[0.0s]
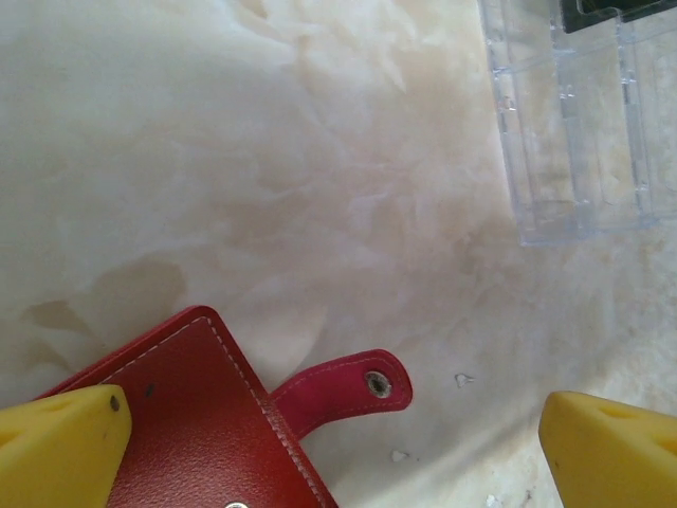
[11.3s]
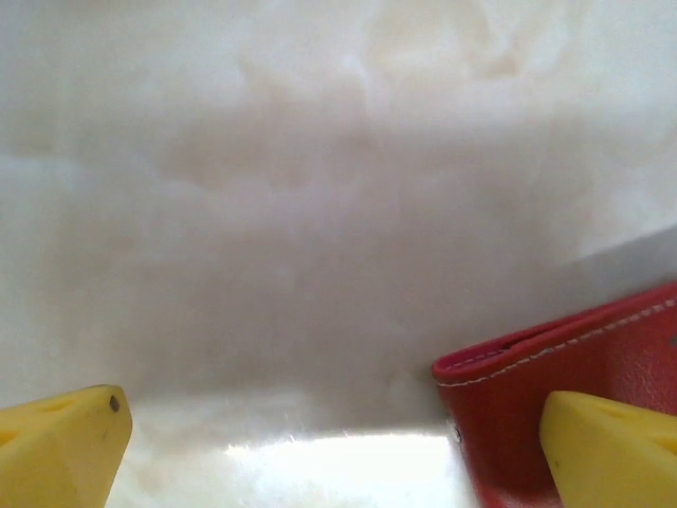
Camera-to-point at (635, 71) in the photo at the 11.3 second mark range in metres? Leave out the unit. 0.099
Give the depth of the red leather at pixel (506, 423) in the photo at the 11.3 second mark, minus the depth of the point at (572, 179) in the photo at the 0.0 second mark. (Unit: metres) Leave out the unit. -0.186
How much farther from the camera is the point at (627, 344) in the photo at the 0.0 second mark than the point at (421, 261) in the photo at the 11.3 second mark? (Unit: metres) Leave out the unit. 0.240
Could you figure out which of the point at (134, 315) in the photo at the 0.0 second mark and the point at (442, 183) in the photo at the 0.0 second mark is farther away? point at (442, 183) in the photo at the 0.0 second mark
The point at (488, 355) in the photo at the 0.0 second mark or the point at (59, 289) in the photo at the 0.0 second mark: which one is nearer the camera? point at (59, 289) in the photo at the 0.0 second mark
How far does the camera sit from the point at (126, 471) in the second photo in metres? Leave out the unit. 0.105
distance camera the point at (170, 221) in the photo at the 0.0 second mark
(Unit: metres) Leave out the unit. 0.124
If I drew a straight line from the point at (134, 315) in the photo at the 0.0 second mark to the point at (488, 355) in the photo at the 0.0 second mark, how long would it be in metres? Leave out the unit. 0.177
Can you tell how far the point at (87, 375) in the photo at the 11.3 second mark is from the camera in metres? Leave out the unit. 0.102
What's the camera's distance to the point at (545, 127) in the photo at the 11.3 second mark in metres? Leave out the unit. 0.100
